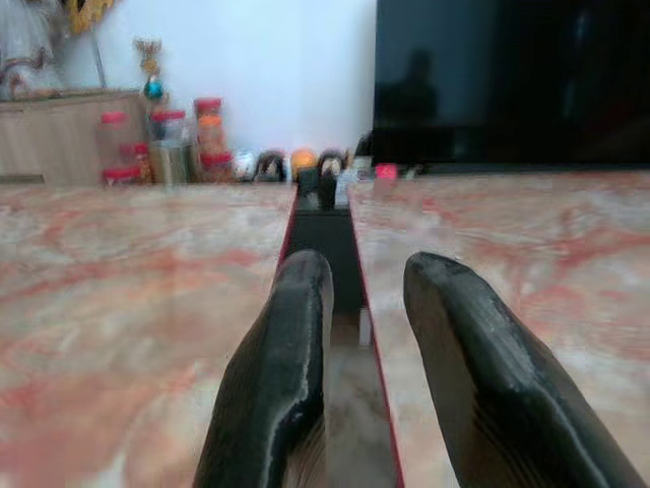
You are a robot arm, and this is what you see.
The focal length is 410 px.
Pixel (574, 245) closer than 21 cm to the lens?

No

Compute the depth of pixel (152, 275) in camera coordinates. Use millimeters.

456 mm, roughly.

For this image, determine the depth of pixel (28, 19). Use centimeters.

Maybe 114.1 cm.

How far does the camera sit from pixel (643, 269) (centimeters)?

It's about 42.4 cm away.

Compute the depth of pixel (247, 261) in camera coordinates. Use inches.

Roughly 19.0 in from the viewpoint.

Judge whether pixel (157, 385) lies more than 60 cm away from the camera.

No

